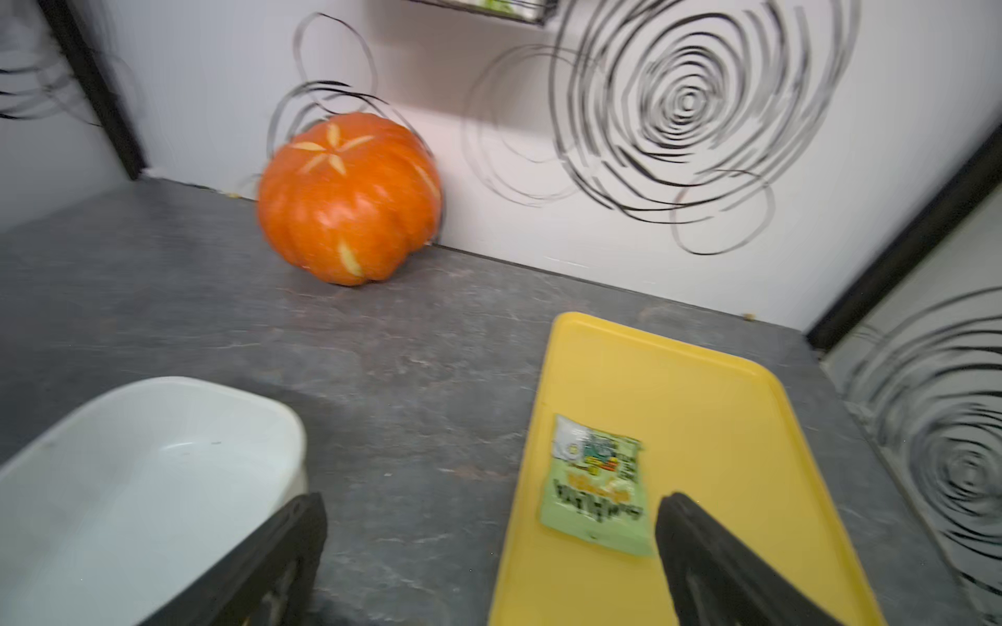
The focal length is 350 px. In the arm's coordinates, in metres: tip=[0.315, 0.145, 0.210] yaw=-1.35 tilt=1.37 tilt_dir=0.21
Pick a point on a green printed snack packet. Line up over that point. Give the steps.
Green printed snack packet: at (596, 482)
Going straight down, the gripper lands: below the picture
Gap right in the picture ≈ 0.103 m
Gap up in the picture ≈ 0.114 m
Picture right, in the arm's axes = (cos(yaw), sin(yaw)) = (cos(-1.35), sin(-1.35)) = (0.219, -0.976)
Picture up, in the arm's axes = (-sin(yaw), cos(yaw)) = (0.976, 0.219)
Move = gap right × picture right + gap up × picture up = 0.103 × (0.219, -0.976) + 0.114 × (0.976, 0.219) = (0.134, -0.076) m
New position = tip + move = (0.315, 0.145) + (0.134, -0.076) = (0.449, 0.069) m
Distance to move = √(0.134² + (-0.076)²) = 0.154 m
Lined up before the move (within 0.02 m)? 0.154 ≥ 0.02, so no
